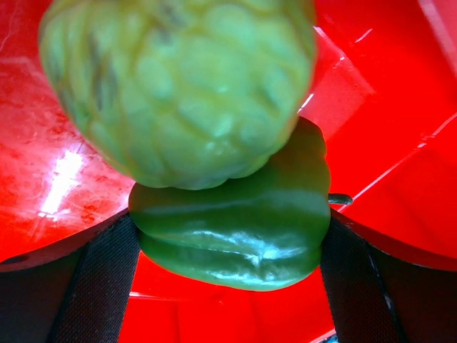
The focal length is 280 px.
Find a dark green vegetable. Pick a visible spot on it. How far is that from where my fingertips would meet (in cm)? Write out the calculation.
Where the fingertips would meet: pixel (225, 202), depth: about 14.9 cm
Dark green vegetable: pixel (235, 229), depth: about 10.0 cm
Forward = object depth - fingertip depth = 10.0 - 14.9 = -4.9 cm
Right of the fingertips: about 0.4 cm
Down from the fingertips: about 0.4 cm
Straight-line distance = sqrt(forward^2 + right^2 + down^2) = sqrt((-4.9)^2 + 0.4^2 + 0.4^2) = 4.9 cm
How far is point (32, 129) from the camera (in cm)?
12.6
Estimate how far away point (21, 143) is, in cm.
12.9
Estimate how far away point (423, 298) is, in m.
0.06
